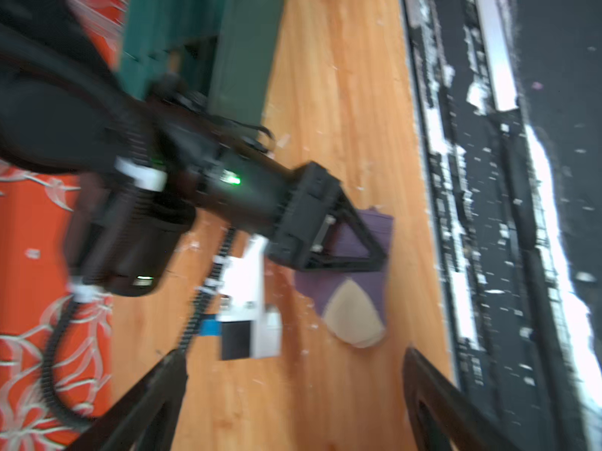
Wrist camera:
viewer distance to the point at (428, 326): 21.5 centimeters
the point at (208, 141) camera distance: 15.4 centimeters
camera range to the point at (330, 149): 26.9 centimeters
